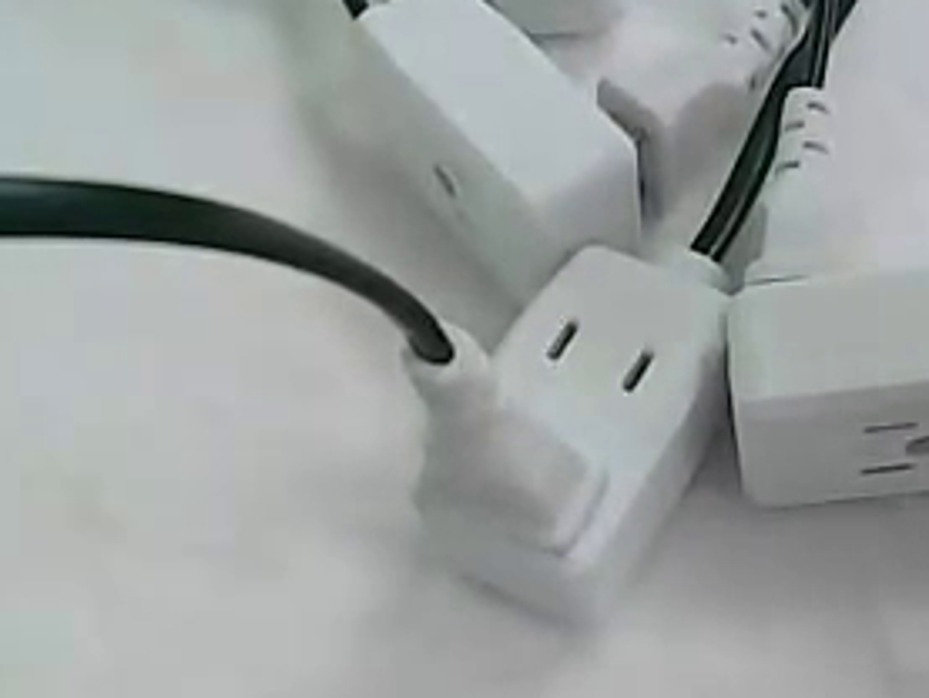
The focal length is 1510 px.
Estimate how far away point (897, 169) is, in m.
0.23
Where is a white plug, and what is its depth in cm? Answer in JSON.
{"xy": [612, 364], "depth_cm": 20.7}
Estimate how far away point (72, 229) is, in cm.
10.2
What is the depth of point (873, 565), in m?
0.21
